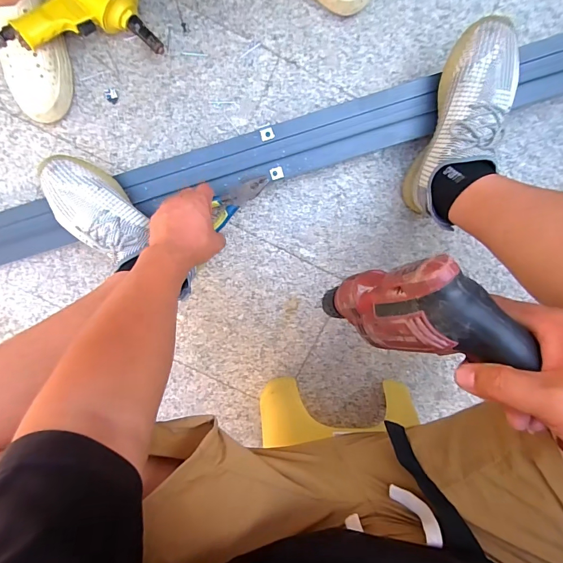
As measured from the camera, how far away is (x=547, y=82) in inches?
25.43

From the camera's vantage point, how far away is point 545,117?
668 mm

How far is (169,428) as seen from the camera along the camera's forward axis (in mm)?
373

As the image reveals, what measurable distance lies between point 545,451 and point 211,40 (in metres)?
0.739

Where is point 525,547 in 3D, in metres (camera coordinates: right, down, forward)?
(0.210, 0.229, 0.317)

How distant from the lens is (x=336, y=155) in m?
0.636

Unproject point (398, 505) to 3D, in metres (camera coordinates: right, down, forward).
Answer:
(0.116, 0.223, 0.368)

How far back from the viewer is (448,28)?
64.3 centimetres

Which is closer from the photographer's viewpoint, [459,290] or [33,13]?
[459,290]

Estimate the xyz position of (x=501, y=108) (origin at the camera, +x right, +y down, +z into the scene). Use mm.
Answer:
(324, -256, 546)

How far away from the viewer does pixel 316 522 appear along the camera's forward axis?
0.357 meters

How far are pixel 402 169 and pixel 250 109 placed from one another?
0.297 m

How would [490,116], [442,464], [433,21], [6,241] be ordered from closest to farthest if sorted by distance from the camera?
[442,464], [490,116], [433,21], [6,241]

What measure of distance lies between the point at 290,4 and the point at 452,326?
25.01 inches

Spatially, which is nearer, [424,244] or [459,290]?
[459,290]

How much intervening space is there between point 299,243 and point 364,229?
0.413 ft

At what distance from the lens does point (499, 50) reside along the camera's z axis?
522 millimetres

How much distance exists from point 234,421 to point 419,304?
0.593m

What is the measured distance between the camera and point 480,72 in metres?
0.525

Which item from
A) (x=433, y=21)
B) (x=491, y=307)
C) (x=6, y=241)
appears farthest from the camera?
(x=6, y=241)

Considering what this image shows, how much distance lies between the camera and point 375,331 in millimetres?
357

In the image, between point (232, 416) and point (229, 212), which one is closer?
point (229, 212)

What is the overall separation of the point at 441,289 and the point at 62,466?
277 mm
